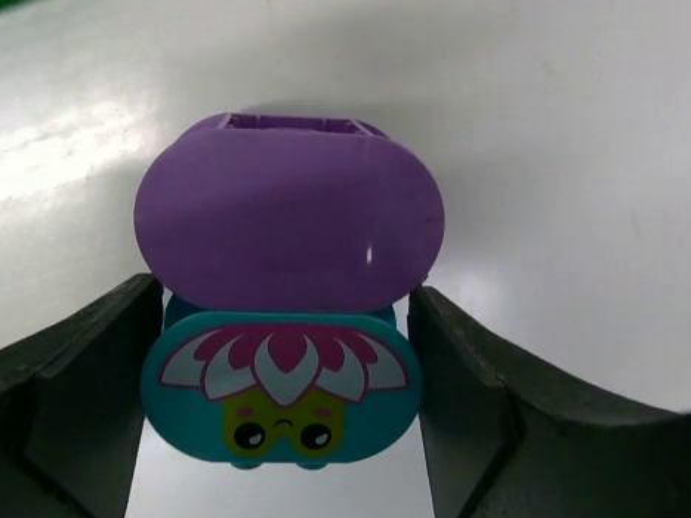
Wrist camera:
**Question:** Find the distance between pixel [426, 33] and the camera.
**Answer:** approx. 17.2 centimetres

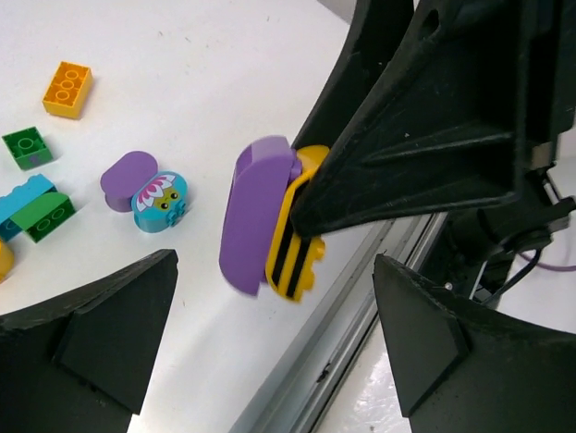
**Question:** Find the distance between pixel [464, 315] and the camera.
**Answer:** approx. 8.3 centimetres

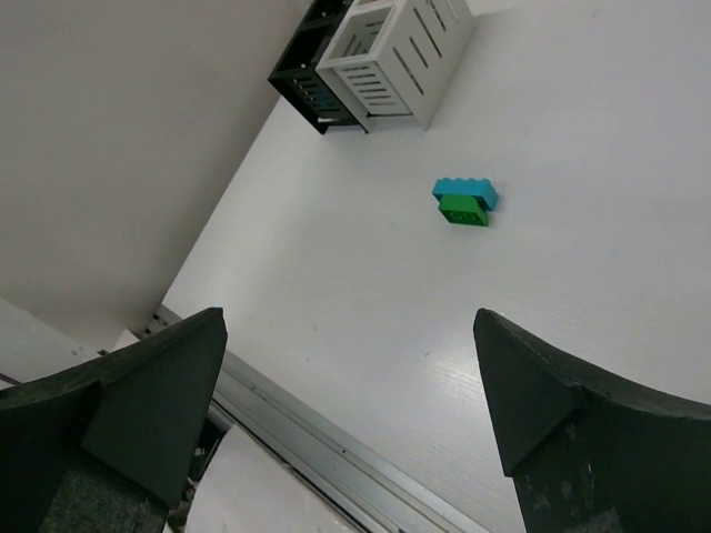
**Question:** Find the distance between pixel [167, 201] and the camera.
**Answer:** approx. 81.3 centimetres

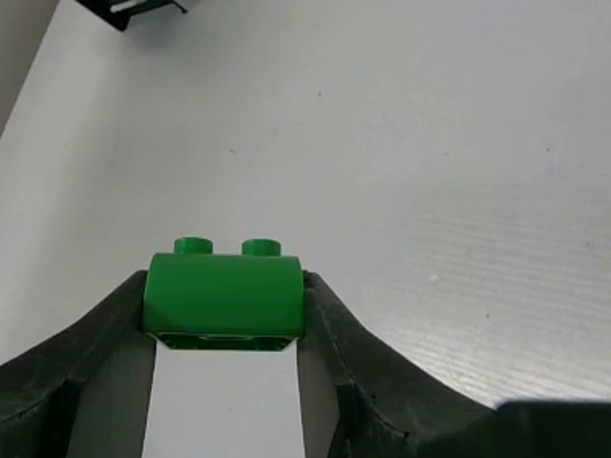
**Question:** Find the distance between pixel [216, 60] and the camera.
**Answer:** approx. 49.7 centimetres

